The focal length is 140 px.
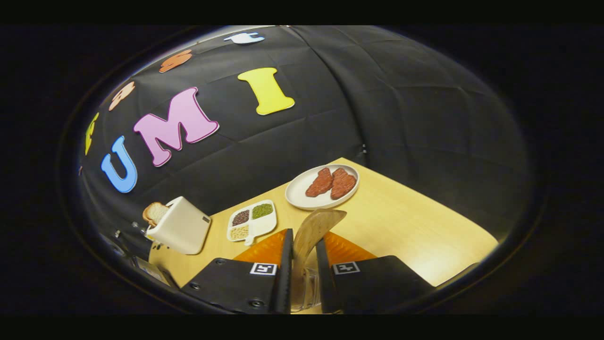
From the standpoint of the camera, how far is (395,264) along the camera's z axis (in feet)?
0.19

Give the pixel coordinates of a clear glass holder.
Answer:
(304,288)

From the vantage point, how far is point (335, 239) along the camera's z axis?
11.6cm

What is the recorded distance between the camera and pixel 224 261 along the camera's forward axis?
66 mm

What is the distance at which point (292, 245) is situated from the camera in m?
0.11

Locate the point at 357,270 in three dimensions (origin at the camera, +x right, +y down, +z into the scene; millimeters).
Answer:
(32, 58, 61)

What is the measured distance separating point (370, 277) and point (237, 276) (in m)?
0.07

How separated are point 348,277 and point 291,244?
6.6cm

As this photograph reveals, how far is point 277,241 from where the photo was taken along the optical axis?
0.376 ft

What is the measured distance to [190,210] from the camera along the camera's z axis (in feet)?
0.98

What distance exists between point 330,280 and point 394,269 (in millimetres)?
40

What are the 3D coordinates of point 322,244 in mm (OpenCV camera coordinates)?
(16, 59, 107)

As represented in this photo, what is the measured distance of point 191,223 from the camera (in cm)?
27.9

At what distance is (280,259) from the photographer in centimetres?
8.4

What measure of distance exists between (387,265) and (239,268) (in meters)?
0.09

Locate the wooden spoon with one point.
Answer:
(315, 229)
